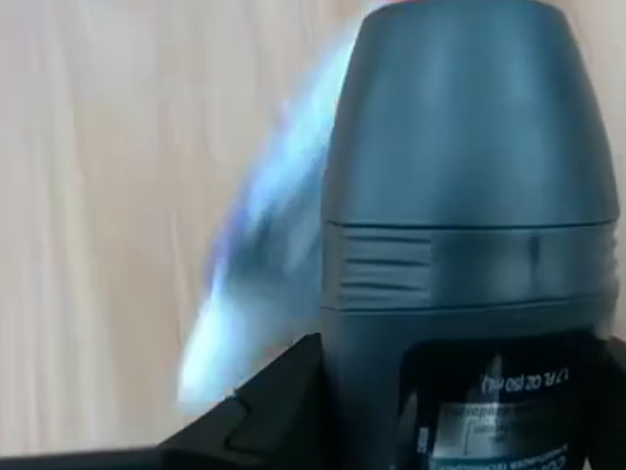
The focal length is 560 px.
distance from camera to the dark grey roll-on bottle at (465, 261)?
6.5 centimeters.
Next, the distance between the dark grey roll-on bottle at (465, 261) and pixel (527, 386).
1.9 centimeters.
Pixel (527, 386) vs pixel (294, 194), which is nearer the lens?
Pixel (527, 386).
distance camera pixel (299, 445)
6.4 centimeters.
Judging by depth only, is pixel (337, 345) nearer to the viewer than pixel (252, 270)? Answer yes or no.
Yes.
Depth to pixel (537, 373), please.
6.7 centimeters.
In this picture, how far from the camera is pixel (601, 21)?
12.1 centimeters.
